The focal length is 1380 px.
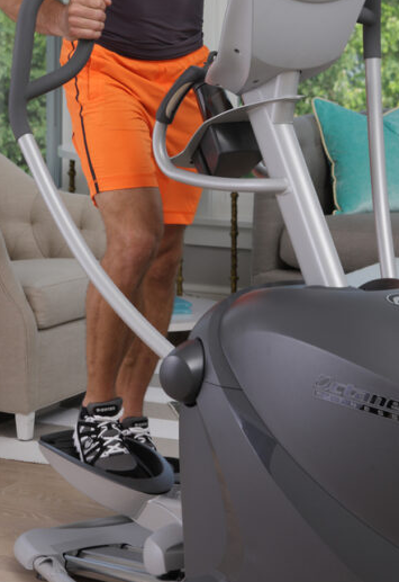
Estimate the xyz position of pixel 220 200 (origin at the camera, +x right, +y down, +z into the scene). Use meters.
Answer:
(0.08, -0.35, 5.35)

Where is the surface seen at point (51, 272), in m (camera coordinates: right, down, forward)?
(-0.40, -0.05, 3.75)

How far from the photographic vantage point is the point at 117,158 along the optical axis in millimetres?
2679

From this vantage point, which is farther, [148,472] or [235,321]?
[148,472]

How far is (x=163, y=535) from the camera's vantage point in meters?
2.42

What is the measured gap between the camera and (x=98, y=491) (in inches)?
104

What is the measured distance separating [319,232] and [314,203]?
51 millimetres

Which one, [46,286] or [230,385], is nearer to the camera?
[230,385]

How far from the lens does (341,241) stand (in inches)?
173

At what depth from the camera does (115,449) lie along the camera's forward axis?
2686 millimetres

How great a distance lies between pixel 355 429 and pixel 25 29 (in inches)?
35.7

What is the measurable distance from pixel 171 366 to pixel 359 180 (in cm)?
262

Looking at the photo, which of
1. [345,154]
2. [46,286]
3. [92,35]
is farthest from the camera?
[345,154]

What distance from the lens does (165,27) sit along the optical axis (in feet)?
9.15

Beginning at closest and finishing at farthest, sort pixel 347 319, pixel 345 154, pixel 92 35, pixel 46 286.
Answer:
pixel 347 319 < pixel 92 35 < pixel 46 286 < pixel 345 154

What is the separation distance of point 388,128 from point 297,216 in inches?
102

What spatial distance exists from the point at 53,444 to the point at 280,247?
1880 millimetres

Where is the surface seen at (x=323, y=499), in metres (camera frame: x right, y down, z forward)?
(0.17, 0.29, 1.95)

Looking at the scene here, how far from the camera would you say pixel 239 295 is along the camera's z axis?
7.00 feet

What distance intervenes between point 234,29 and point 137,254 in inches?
26.6

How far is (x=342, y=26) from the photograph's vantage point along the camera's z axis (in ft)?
7.12

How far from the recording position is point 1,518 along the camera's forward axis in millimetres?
3041

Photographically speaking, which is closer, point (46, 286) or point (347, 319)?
point (347, 319)
